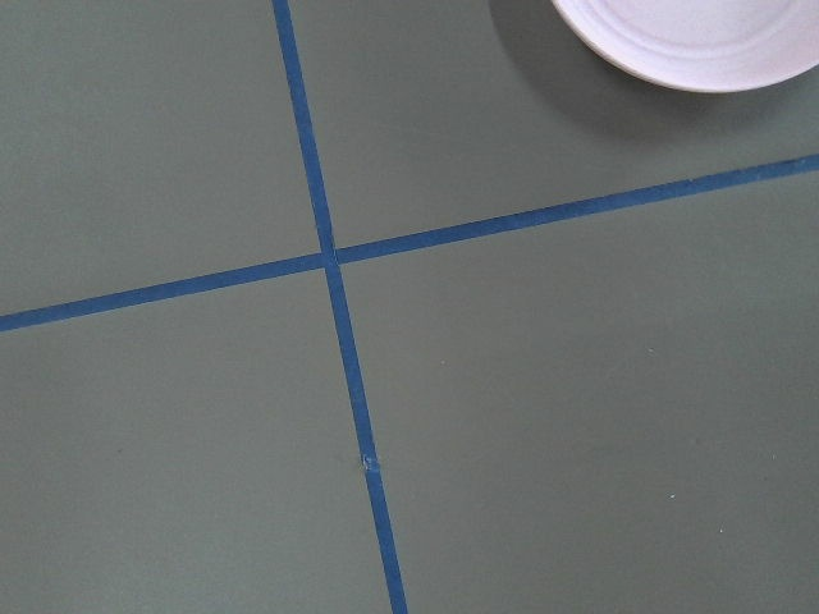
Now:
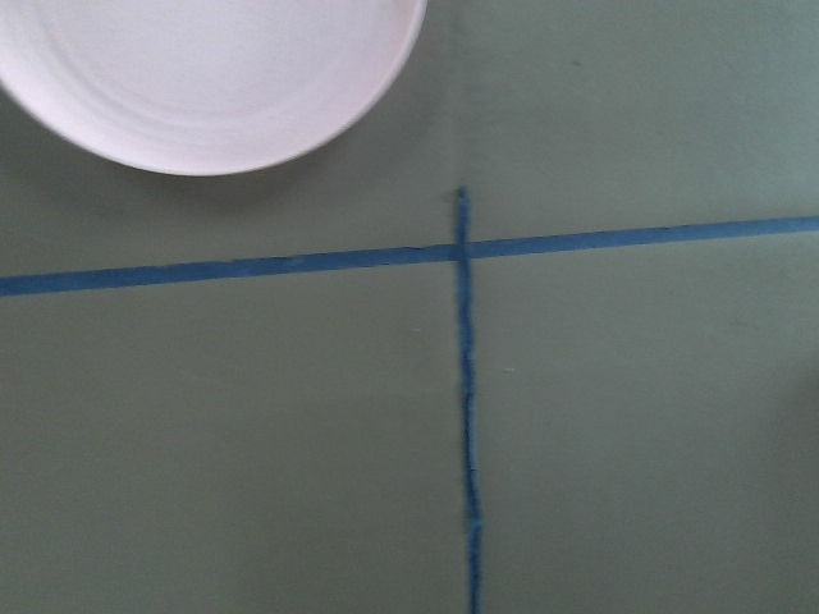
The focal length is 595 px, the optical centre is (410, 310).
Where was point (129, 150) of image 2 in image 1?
[685, 78]
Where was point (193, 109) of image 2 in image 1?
[712, 41]
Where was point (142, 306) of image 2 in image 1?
[679, 214]
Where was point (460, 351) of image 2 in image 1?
out of view
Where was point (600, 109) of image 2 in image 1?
out of view
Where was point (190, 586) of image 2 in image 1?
[736, 451]
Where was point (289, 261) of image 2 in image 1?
[796, 163]
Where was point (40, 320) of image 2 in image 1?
[601, 233]
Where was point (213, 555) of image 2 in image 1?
[753, 424]
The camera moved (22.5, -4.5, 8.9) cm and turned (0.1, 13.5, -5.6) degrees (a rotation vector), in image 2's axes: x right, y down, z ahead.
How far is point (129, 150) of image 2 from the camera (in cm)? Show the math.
Same point in image 1: (685, 78)
Lens distortion: small
Without the rotation = (685, 78) rotated by (-0.1, -13.5, 5.6) degrees = (548, 116)
Disparity in x = 548 - 129 = 419 px
Pixels from centre = 548 - 410 = 138 px
Depth = (focal length · move right - pixels from centre · move ahead) / disparity = (595 · 22.5 - 138 · 8.9) / 419 = (13387.5 - 1228.2) / 419 = 12159.3 / 419 = 29.0 cm
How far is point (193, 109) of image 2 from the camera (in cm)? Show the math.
Same point in image 1: (712, 41)
Lens distortion: small
Without the rotation = (712, 41) rotated by (-0.1, -13.5, 5.6) degrees = (574, 87)
Disparity in x = 574 - 193 = 381 px
Pixels from centre = 574 - 410 = 164 px
Depth = (focal length · move right - pixels from centre · move ahead) / disparity = (595 · 22.5 - 164 · 8.9) / 381 = (13387.5 - 1459.6) / 381 = 11927.9 / 381 = 31.3 cm
